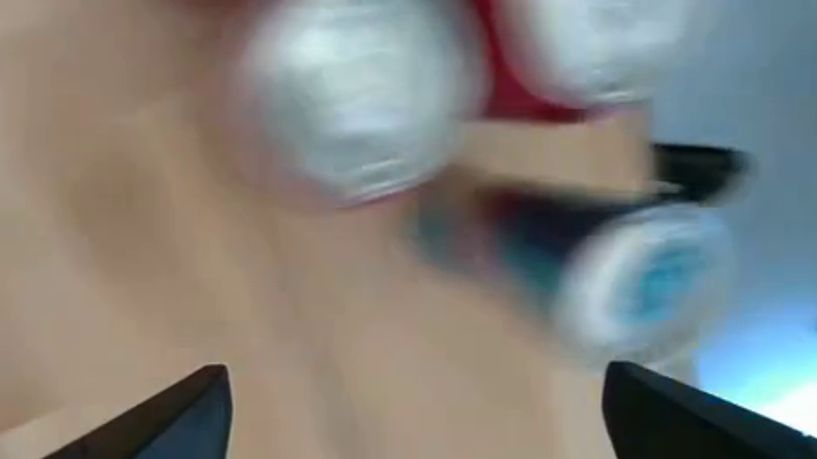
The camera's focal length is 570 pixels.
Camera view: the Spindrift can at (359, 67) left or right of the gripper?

Left

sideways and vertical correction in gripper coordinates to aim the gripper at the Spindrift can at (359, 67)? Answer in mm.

Left by 10 millimetres, up by 61 millimetres

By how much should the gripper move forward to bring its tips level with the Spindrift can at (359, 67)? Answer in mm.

Roughly 75 millimetres

